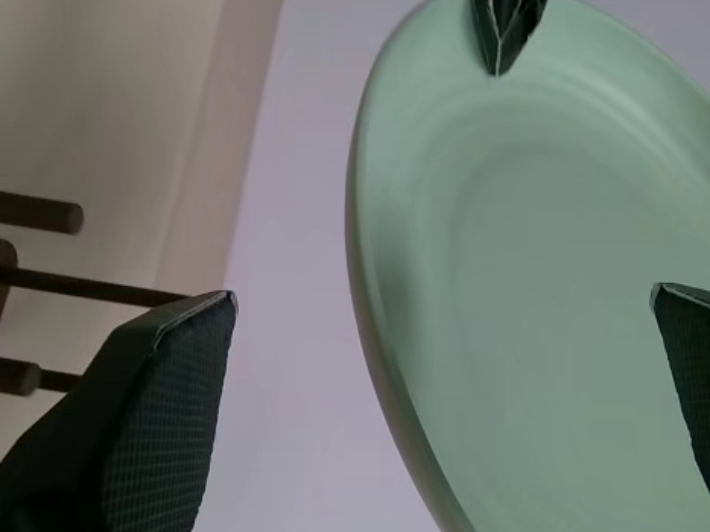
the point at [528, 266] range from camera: 163 millimetres
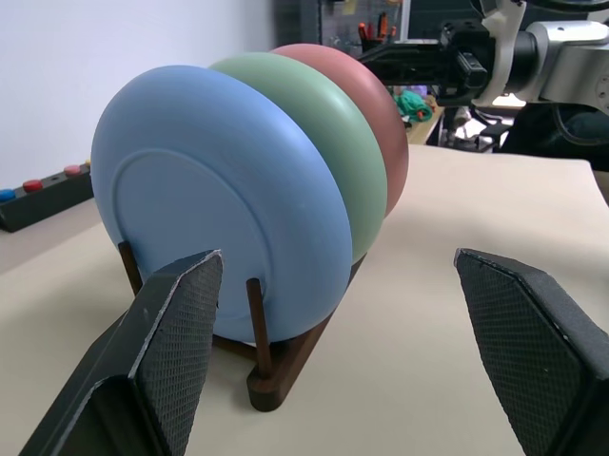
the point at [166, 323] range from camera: 66 millimetres
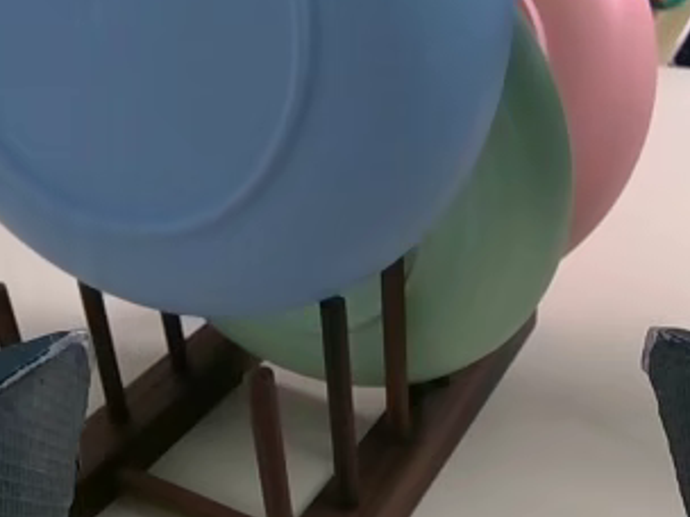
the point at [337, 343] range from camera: 253 millimetres
